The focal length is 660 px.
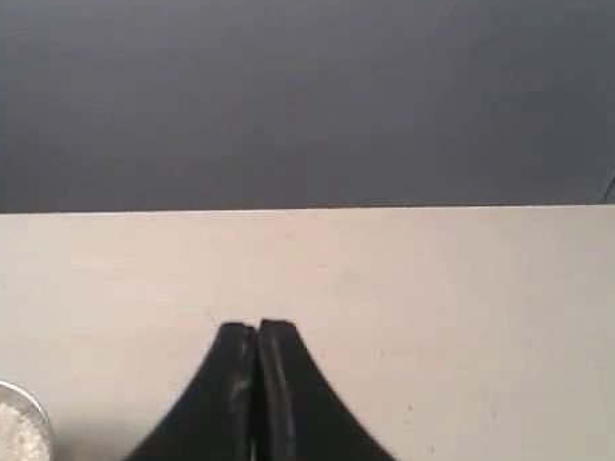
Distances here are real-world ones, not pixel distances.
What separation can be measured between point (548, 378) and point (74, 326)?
0.38 metres

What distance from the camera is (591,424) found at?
0.48 metres

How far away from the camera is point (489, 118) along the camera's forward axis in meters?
0.88

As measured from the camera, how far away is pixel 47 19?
757 mm

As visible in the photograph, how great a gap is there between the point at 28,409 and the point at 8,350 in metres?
0.12

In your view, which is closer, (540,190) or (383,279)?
(383,279)

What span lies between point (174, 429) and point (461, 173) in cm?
89.5

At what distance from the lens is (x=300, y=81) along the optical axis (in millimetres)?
827

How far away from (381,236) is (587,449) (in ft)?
0.81

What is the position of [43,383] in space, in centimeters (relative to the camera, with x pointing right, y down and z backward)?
(-20.7, 12.0, -51.4)

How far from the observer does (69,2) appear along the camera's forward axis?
74.5cm

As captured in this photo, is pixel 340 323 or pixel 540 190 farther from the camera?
pixel 540 190

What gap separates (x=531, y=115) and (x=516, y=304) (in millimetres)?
404

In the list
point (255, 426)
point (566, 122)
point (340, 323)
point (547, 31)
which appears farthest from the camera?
point (566, 122)

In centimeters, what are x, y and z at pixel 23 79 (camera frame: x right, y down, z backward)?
(-35.9, -19.0, -80.7)

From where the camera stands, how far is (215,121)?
2.822ft

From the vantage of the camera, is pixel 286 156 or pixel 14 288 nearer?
pixel 14 288

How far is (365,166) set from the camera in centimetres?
92.4

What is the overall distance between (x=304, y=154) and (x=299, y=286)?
35.2 centimetres

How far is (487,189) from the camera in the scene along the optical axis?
3.161ft

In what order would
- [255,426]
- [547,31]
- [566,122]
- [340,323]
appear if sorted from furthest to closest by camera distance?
[566,122]
[547,31]
[340,323]
[255,426]

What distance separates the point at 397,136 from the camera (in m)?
0.89

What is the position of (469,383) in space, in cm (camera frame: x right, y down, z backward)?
(11.9, 11.3, -50.8)
